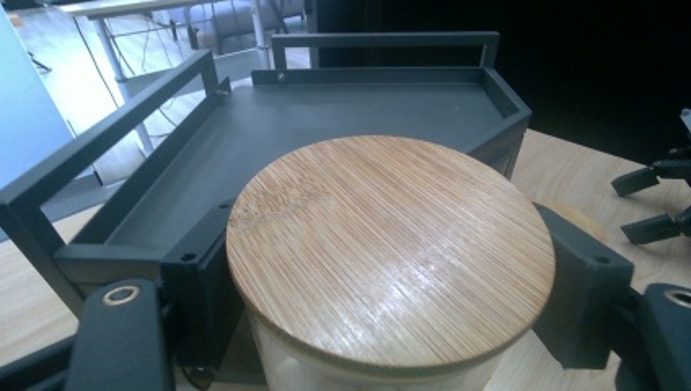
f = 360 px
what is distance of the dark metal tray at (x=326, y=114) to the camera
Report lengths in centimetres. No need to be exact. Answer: approximately 31 cm
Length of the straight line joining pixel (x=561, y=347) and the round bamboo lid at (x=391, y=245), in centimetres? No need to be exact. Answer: approximately 4 cm
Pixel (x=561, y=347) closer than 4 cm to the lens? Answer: nope
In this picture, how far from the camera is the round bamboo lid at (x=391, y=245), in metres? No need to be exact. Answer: approximately 0.07 m
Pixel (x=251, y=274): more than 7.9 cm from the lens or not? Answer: nope
